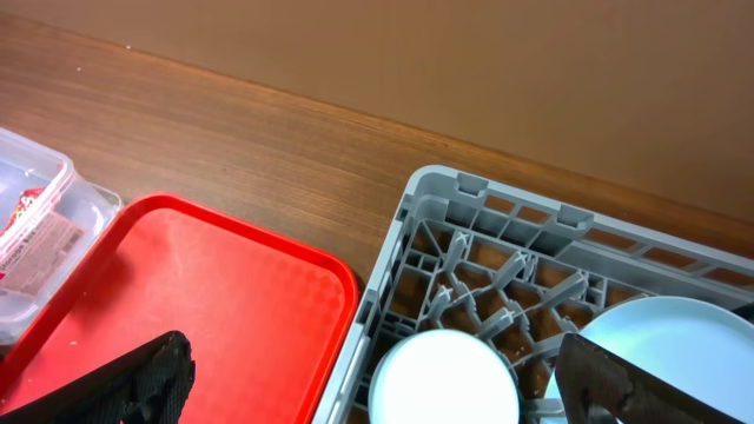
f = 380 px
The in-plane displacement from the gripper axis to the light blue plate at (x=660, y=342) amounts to 21.2 centimetres right and 13.4 centimetres down.
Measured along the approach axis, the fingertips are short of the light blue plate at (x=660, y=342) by 14.5 centimetres.
